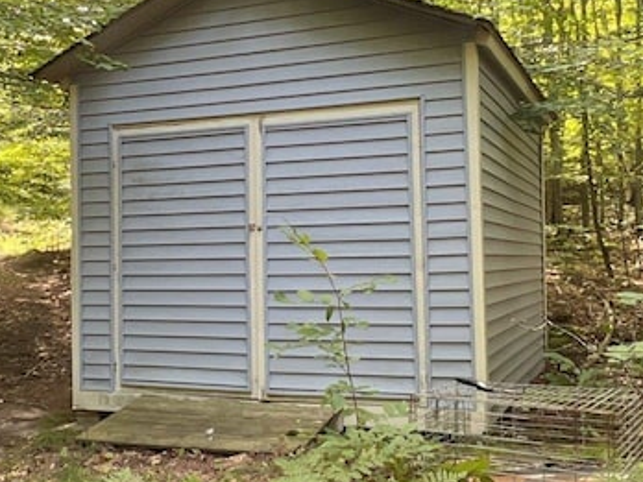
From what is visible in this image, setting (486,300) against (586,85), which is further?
(586,85)

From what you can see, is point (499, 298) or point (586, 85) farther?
point (586, 85)

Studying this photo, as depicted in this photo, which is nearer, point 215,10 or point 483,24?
point 483,24

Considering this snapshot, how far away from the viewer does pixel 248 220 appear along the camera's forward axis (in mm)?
5554

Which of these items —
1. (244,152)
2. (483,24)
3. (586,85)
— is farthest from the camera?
(586,85)

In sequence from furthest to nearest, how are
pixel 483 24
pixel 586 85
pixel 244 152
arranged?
1. pixel 586 85
2. pixel 244 152
3. pixel 483 24

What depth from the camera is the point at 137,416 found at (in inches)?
214

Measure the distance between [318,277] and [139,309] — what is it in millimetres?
1698

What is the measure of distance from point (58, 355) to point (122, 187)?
3399 millimetres

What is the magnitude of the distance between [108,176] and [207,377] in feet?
6.52

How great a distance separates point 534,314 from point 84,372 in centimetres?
449

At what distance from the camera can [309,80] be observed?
5348 mm

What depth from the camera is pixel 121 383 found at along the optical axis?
5.95 metres

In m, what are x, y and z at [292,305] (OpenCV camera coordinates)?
(-0.23, 0.50, 5.35)

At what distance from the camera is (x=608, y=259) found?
11390mm

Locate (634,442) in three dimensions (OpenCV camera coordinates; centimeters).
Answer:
(187, 120, 415)

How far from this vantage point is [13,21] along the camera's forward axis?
6422 mm

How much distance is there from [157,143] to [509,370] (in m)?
3.53

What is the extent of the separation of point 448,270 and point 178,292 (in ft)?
7.52

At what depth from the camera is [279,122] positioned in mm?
5453

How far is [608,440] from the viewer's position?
4.05 meters

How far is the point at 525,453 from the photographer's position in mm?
4190

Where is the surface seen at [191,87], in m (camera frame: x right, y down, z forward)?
(-1.11, -1.31, 5.74)
